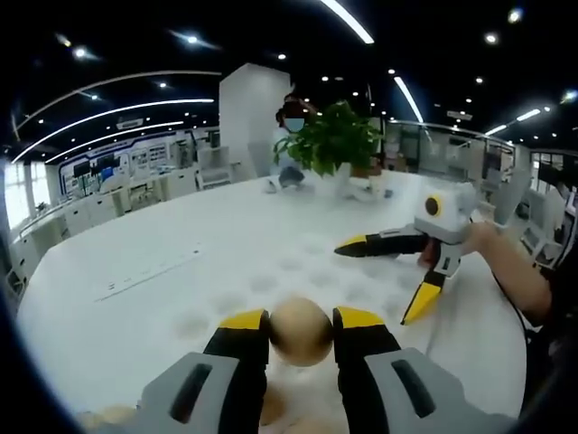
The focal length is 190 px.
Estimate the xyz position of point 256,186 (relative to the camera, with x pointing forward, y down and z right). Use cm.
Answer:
(90.9, -16.5, -19.2)

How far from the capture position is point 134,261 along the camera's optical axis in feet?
0.973

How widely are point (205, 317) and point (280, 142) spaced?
0.693 meters

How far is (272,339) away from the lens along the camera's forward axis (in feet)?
0.314

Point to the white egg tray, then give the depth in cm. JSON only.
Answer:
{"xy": [271, 271], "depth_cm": 24.8}

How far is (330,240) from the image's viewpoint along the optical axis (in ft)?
1.034

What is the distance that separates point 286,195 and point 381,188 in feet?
1.175

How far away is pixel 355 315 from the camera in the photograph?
90mm

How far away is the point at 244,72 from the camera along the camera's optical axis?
2.527 meters

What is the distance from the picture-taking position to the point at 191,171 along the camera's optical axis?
2244mm

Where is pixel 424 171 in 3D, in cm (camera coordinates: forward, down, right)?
(449.4, -142.5, 372.0)

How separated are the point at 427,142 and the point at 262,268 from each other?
19.547 ft

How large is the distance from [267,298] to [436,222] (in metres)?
0.223

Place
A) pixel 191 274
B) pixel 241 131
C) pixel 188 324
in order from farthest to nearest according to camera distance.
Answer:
pixel 241 131 > pixel 191 274 > pixel 188 324

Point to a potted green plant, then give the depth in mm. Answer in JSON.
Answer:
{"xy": [329, 138], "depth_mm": 559}

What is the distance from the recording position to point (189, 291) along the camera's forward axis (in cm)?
24.0

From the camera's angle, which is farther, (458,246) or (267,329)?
(458,246)

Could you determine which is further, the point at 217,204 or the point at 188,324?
the point at 217,204

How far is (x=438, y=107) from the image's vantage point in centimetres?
354.9
